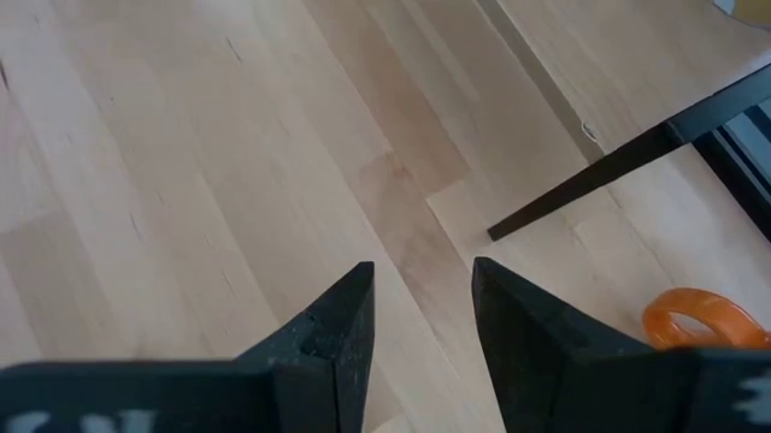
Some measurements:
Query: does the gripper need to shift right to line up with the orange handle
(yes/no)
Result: Yes
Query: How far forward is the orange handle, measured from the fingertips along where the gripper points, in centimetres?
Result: ~10 cm
